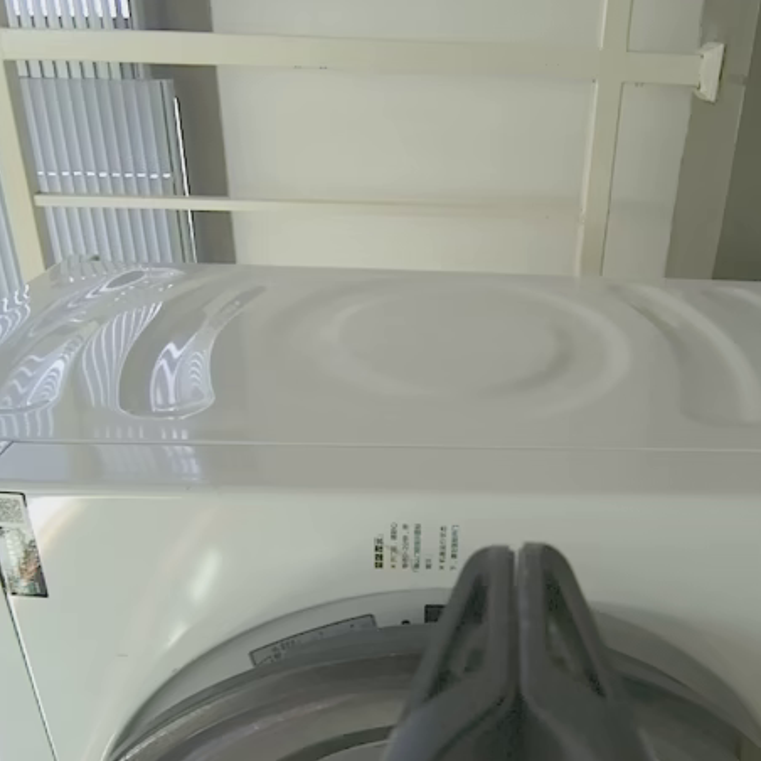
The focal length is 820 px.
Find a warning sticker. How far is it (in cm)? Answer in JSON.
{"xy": [420, 544], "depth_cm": 44.2}
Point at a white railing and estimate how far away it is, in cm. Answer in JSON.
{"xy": [606, 64], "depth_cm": 105.8}
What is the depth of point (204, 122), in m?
1.11
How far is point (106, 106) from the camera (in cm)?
109.5
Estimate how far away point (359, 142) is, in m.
1.12
